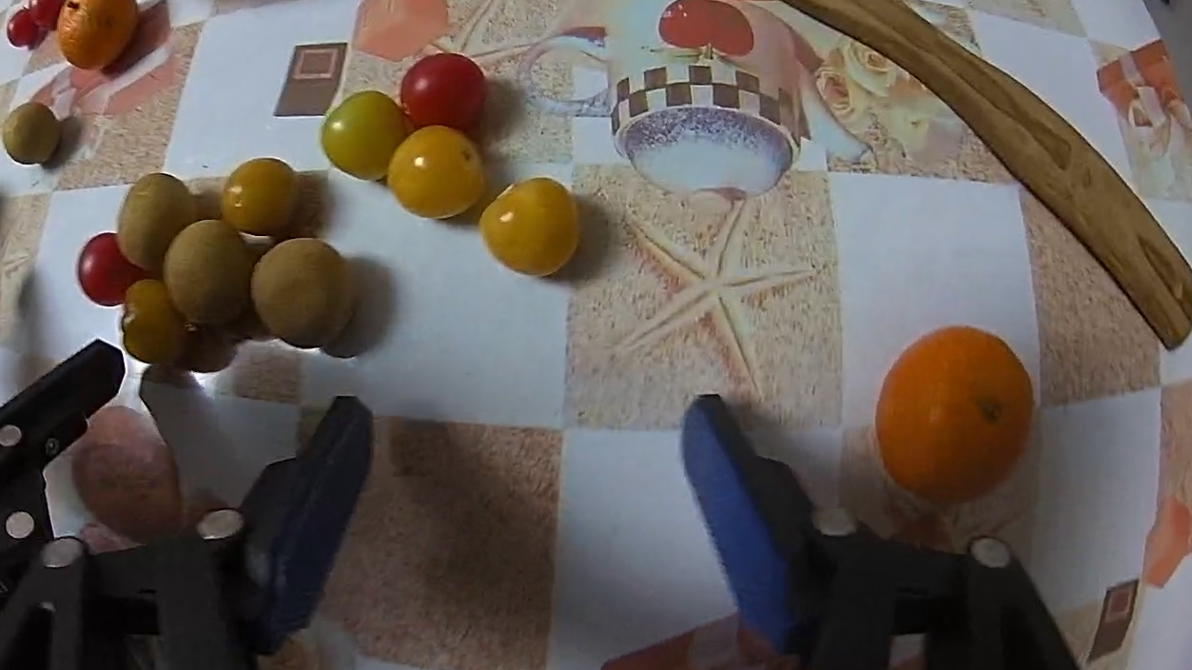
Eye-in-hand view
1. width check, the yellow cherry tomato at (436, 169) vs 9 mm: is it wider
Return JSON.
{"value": true}
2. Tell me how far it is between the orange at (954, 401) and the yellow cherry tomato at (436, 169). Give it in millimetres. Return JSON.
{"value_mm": 120}
